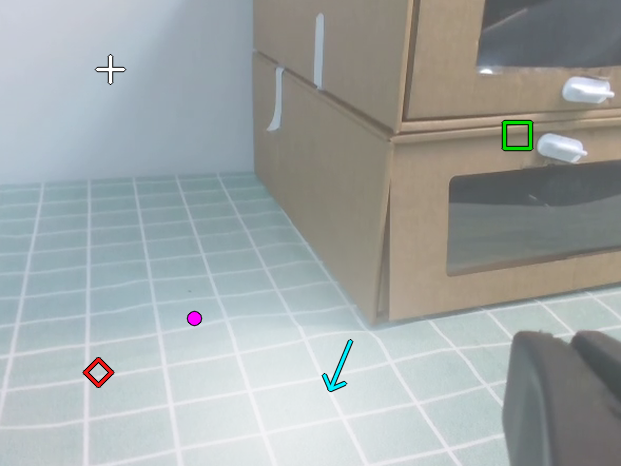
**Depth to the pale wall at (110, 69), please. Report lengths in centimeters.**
66.3 centimeters

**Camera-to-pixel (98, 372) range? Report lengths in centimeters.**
40.0 centimeters

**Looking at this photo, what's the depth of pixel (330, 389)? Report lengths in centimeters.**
39.1 centimeters

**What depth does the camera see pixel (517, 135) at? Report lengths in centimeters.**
42.8 centimeters

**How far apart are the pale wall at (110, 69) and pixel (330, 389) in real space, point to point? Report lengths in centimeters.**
43.7 centimeters

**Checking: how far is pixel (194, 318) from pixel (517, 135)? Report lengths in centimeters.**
25.7 centimeters

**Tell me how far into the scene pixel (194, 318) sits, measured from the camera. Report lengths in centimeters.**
45.9 centimeters

